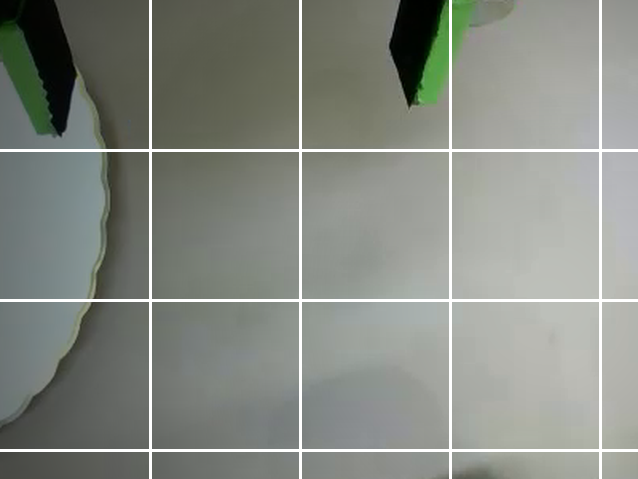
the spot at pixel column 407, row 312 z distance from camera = 25.0 cm.
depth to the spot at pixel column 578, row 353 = 25.8 cm.
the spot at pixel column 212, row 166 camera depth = 24.6 cm.
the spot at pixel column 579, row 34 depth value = 27.8 cm.
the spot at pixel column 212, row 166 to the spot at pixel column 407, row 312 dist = 10.6 cm.
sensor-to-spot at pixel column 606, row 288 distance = 26.4 cm.
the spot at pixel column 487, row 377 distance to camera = 25.1 cm.
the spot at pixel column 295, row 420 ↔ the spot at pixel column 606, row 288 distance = 16.5 cm.
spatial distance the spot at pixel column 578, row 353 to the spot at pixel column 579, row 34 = 16.7 cm.
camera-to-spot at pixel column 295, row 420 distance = 23.9 cm.
